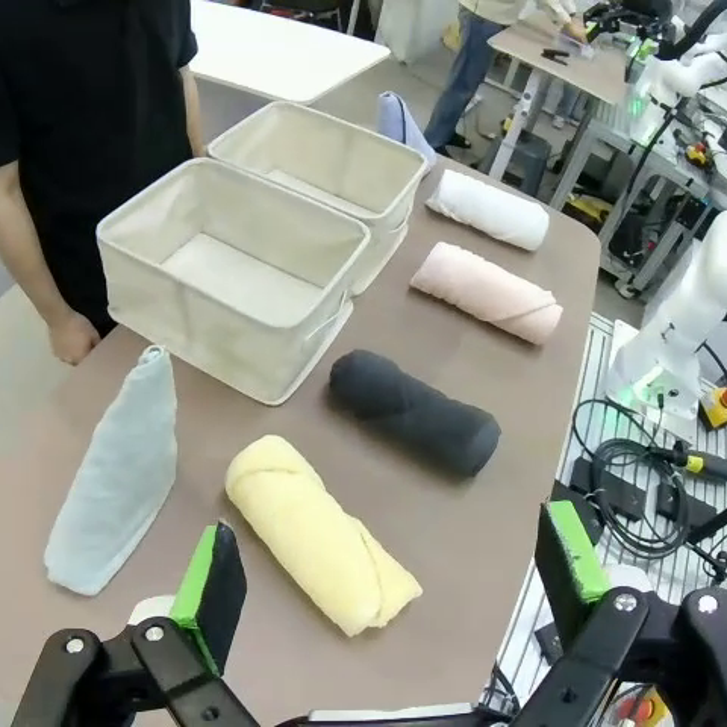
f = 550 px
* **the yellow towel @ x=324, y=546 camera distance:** 49.8 centimetres
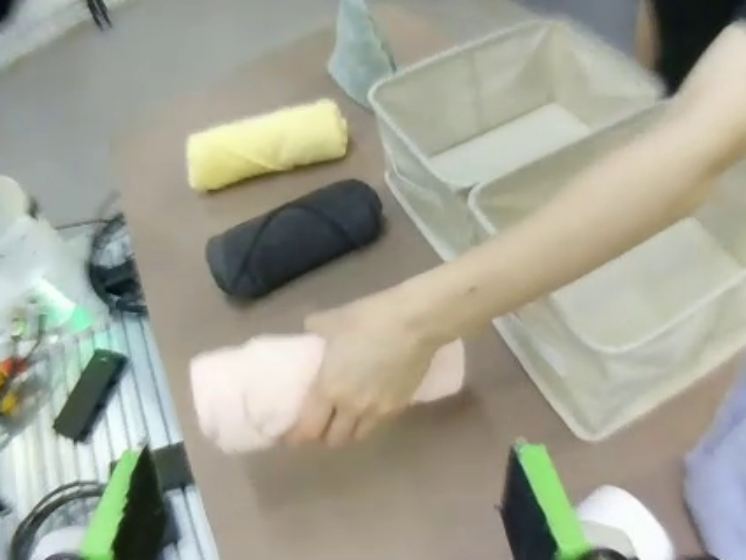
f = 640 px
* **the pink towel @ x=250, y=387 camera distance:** 48.6 centimetres
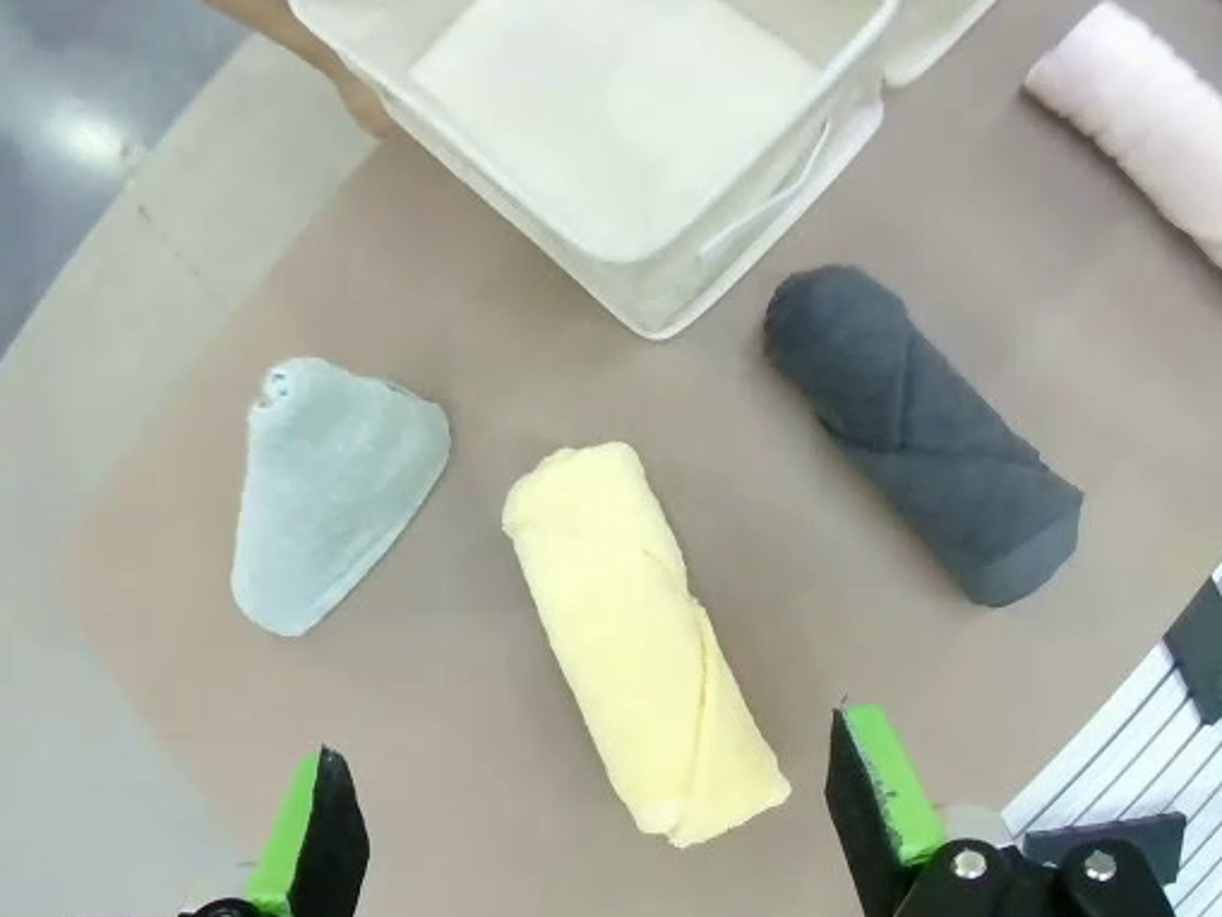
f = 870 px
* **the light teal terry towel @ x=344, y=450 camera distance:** 40.5 centimetres
